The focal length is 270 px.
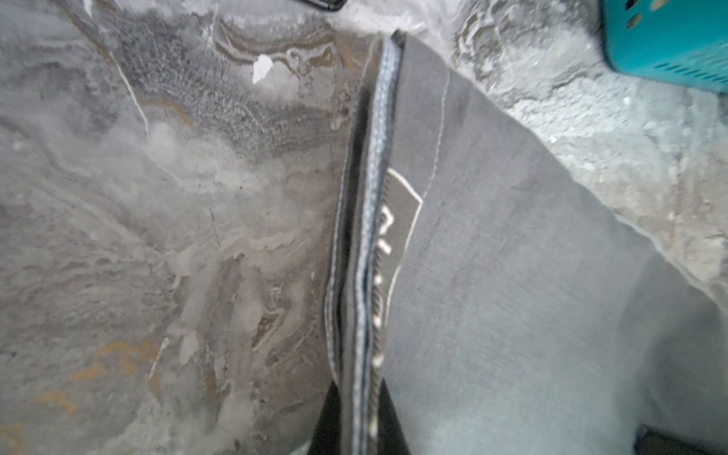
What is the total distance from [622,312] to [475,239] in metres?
0.116

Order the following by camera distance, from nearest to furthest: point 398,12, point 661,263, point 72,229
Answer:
point 72,229
point 398,12
point 661,263

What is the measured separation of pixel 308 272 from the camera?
0.117 metres

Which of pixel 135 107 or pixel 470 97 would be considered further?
pixel 470 97

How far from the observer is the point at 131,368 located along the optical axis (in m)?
0.096

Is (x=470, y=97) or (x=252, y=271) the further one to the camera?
(x=470, y=97)

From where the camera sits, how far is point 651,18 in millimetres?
152

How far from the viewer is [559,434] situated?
0.126 metres

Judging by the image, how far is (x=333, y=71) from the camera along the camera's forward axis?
0.407 feet

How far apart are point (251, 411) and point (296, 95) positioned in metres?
0.127

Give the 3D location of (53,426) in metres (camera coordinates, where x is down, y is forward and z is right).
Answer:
(0.065, 0.088, -0.108)

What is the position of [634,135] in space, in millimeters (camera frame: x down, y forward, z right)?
(-58, 186, 183)

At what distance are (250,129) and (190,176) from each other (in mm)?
30

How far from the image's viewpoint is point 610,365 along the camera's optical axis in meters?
0.146

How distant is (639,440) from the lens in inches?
5.72

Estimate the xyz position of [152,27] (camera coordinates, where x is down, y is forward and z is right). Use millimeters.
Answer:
(-72, 103, -82)

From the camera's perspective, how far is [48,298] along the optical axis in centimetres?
9.0

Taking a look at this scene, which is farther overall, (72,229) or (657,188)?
(657,188)

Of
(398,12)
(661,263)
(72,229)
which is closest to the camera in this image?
(72,229)

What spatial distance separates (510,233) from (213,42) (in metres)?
0.156

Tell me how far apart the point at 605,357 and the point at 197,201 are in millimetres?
215

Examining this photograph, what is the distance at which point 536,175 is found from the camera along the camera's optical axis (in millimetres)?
152

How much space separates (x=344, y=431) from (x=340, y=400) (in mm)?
10
